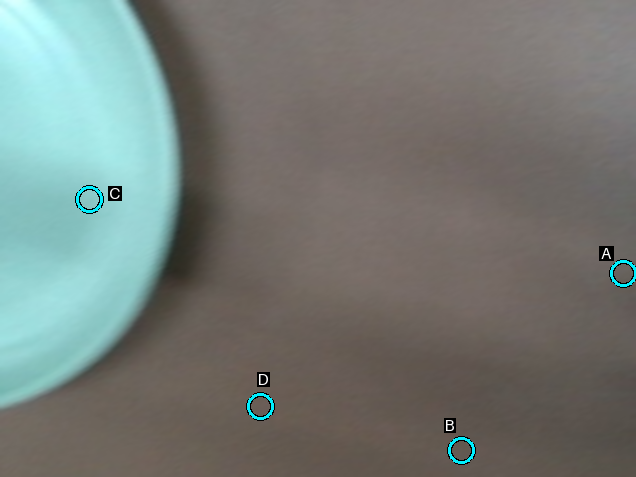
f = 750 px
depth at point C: 280 millimeters
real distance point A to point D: 157 millimeters
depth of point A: 291 millimeters
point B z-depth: 315 millimeters
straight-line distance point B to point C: 182 millimeters
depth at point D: 311 millimeters
